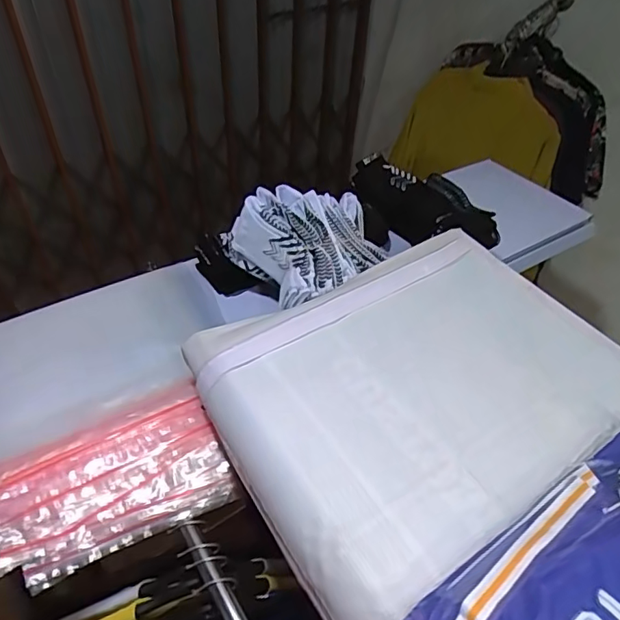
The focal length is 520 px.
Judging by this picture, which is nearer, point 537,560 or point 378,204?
point 537,560

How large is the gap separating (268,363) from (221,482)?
158 mm

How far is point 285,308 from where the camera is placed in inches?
26.89

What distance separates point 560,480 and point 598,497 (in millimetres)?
35

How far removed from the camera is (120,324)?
0.781m

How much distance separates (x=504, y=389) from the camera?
0.606 meters

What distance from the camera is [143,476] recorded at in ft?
2.023

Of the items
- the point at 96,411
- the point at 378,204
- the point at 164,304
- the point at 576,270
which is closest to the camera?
the point at 96,411

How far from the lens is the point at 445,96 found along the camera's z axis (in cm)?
131.9

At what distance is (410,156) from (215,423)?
3.500ft

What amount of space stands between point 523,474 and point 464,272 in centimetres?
28.9

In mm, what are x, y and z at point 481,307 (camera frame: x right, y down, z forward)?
(223, -3, 679)

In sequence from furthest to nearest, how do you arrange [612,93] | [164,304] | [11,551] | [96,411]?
[612,93]
[164,304]
[96,411]
[11,551]

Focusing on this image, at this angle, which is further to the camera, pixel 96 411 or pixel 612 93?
pixel 612 93

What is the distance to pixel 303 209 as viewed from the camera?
2.525ft

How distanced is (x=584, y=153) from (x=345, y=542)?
4.114 ft

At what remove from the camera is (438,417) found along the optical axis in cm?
57.2

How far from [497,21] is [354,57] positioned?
0.485 meters

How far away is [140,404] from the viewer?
2.155 feet

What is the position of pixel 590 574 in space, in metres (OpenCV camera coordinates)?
(0.231, 0.218, 0.429)

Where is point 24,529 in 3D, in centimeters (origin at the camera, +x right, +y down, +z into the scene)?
(-31.1, 23.9, 56.9)

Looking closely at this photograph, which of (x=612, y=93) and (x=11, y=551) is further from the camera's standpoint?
(x=612, y=93)

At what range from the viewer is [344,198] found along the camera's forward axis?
845 millimetres
